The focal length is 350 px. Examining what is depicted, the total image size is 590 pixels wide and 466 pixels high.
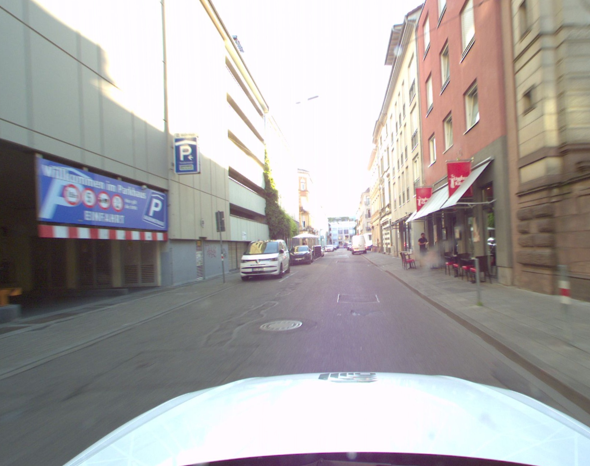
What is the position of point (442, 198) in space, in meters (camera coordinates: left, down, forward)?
(-5.75, -1.33, 12.93)

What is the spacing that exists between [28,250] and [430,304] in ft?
53.5

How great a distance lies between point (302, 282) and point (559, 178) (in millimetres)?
9579

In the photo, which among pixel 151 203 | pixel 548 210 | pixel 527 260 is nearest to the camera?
pixel 548 210

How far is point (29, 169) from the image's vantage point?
11570 mm

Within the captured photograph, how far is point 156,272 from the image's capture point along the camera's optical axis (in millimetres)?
15243

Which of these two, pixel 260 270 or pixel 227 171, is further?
pixel 227 171

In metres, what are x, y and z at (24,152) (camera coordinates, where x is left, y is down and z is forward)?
(6.31, -1.87, 9.33)

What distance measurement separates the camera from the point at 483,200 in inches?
430

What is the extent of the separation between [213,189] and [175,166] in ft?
14.9

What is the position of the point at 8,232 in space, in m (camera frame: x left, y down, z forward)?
(11.60, 0.00, 16.22)

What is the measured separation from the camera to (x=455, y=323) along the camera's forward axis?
20.5 feet

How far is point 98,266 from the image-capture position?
15.6 m

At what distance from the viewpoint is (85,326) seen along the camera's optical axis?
829 cm

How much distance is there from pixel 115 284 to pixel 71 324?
7505 millimetres

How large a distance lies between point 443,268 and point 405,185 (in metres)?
11.0

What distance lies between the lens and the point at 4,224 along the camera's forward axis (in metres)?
16.3

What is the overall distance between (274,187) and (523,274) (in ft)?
89.9

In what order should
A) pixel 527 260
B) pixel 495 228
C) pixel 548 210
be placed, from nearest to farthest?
pixel 548 210 < pixel 527 260 < pixel 495 228

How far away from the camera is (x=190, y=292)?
13301 mm

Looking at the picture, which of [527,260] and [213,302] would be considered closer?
[527,260]

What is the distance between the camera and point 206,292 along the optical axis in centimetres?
1330

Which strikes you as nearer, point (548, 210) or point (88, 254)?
point (548, 210)
